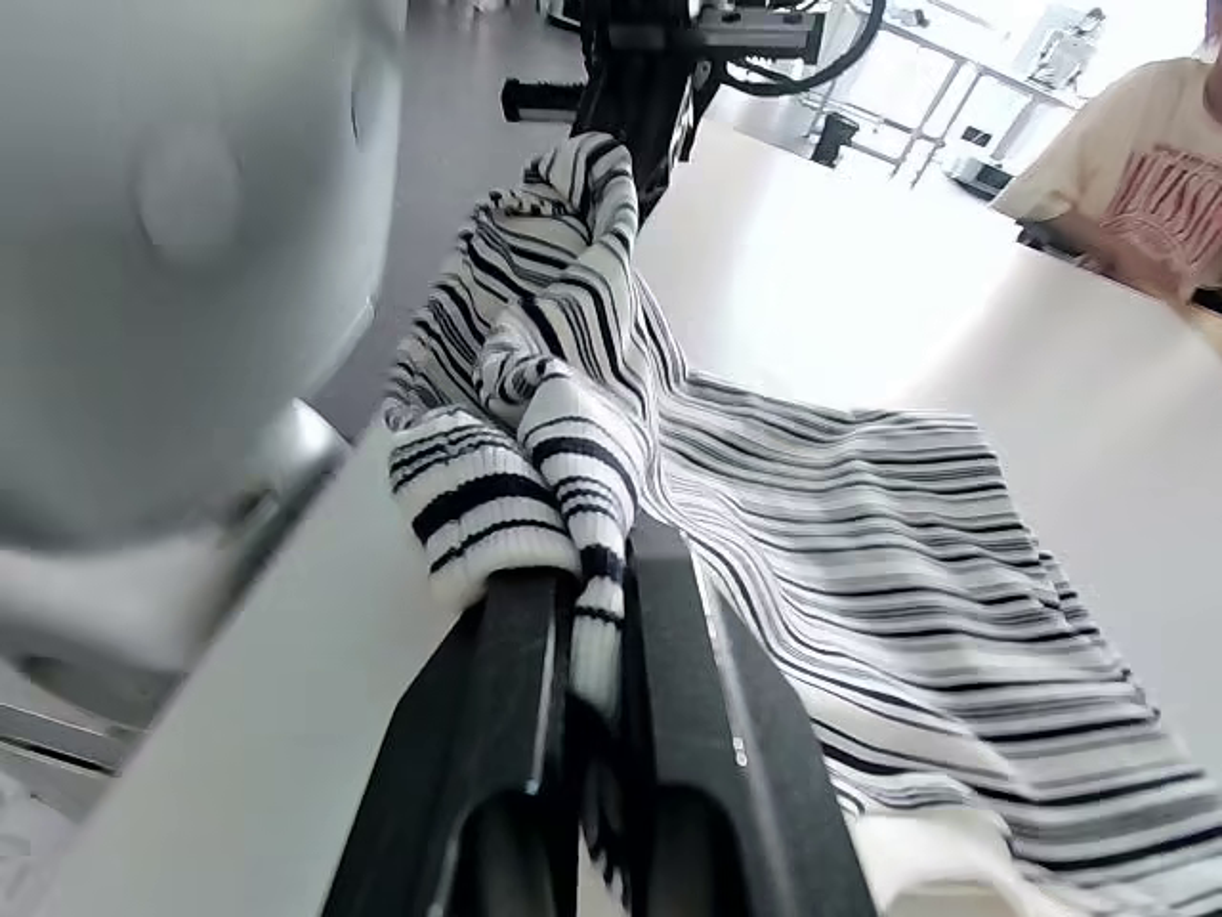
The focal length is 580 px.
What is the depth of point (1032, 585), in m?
0.24
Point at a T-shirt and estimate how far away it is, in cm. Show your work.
Position in the image: (1135, 161)
Edge pixels: (1111, 232), (1180, 60)
Apparent size = sqrt((1180 - 1111)**2 + (232 - 60)**2) = 185 px
True size ~ 29.2 cm
Depth = focal length * true size / apparent size = 580 * 29.2 / 185 = 91.5 cm
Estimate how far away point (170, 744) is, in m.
0.14
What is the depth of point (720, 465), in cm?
24.0
